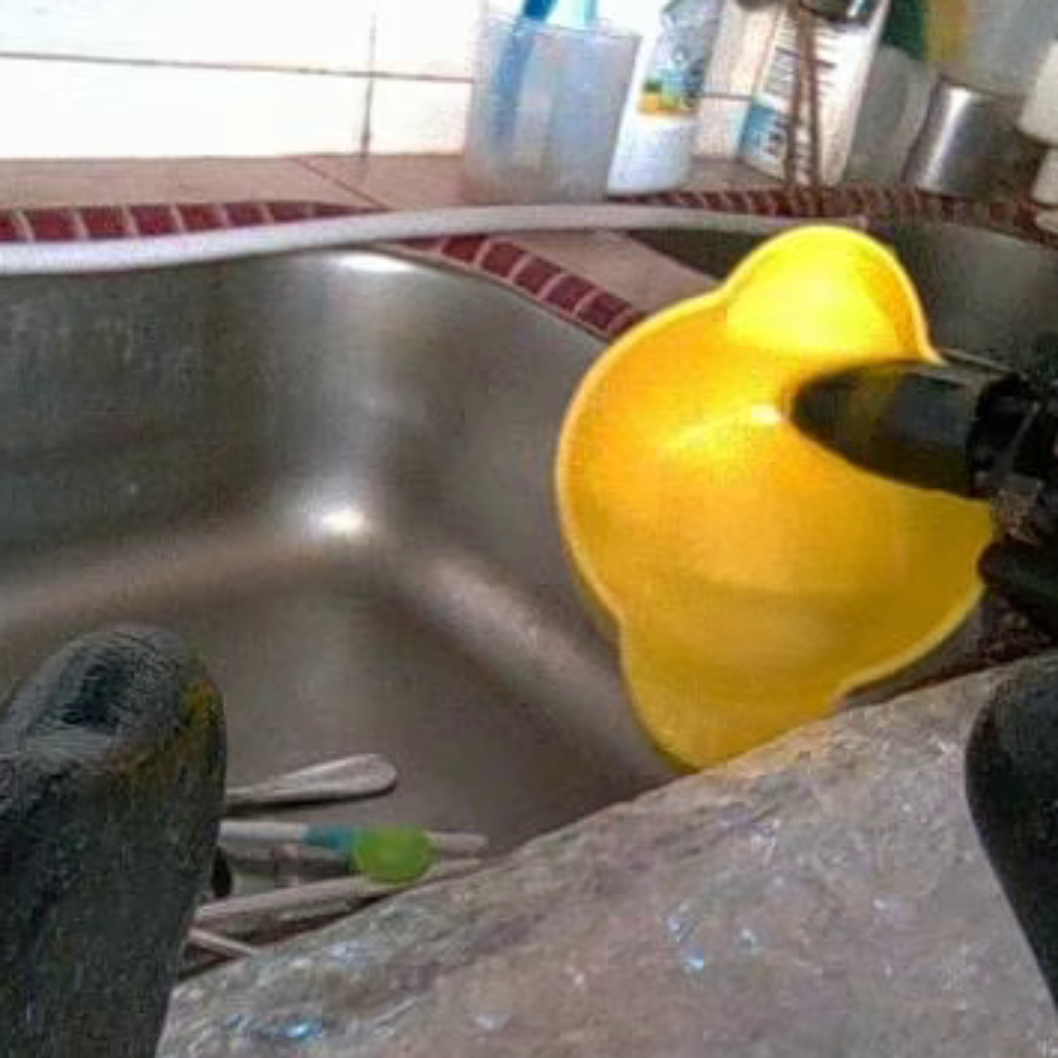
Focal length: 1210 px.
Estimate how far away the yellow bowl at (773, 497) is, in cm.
31.1
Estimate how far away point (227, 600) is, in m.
0.497
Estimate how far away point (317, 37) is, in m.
0.523
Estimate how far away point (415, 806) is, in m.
0.428
